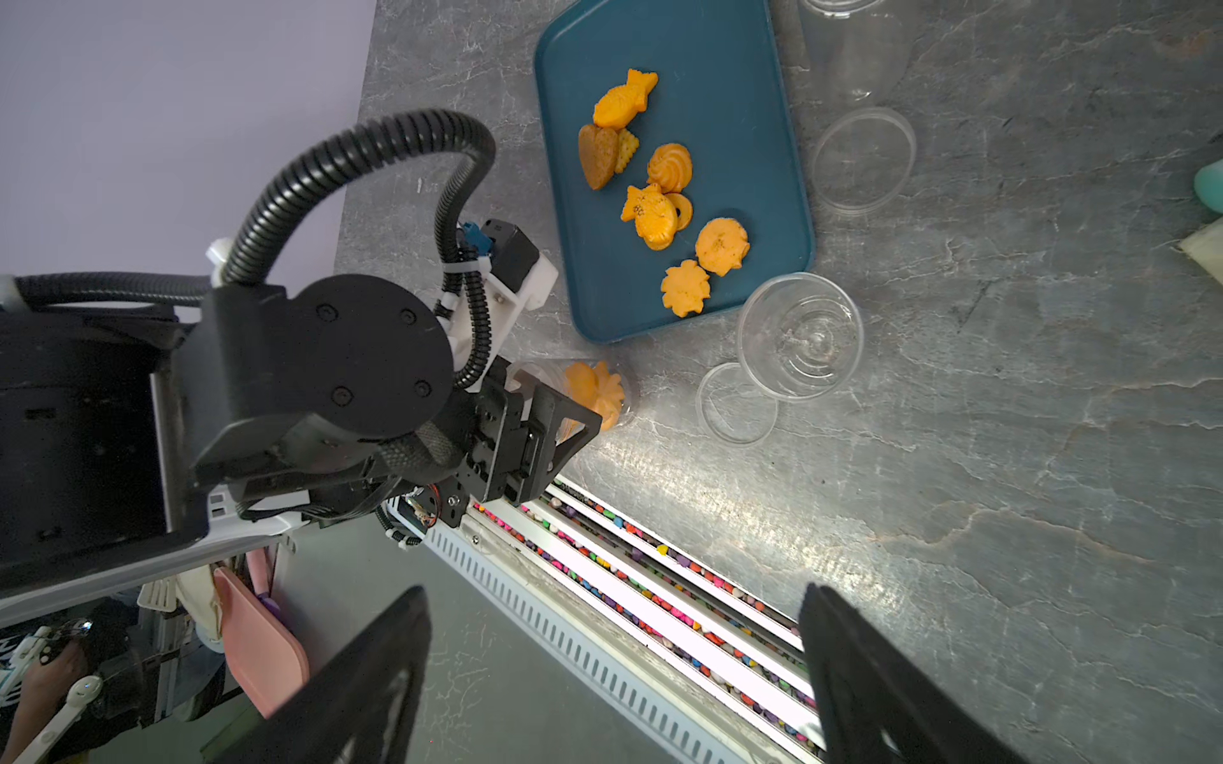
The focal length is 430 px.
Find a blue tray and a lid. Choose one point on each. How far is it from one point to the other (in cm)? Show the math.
Blue tray: pixel (715, 109), depth ~ 35.7 cm
Lid: pixel (868, 144), depth ~ 30.6 cm
Difference in the image plane ~ 11.0 cm
Depth difference = 35.7 - 30.6 = 5.1 cm
Distance = sqrt(difference in the image plane**2 + depth difference**2) = sqrt(11.0**2 + 5.1**2) = 12.1 cm
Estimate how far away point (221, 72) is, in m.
0.497
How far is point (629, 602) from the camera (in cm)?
40.7
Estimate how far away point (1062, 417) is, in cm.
26.1
